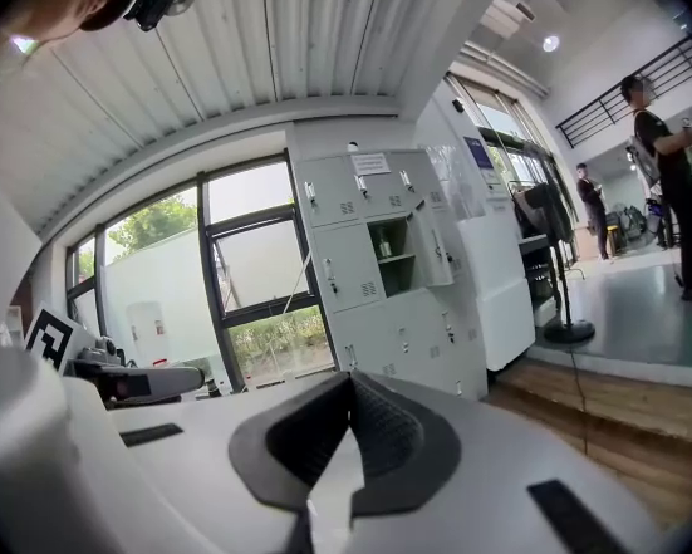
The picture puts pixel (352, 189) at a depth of 101 cm.
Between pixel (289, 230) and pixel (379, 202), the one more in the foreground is pixel (379, 202).
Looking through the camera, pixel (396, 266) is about 137 cm away.
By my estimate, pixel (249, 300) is 158 cm from the camera.
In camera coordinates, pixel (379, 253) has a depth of 111 cm.
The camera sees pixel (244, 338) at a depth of 154 cm.
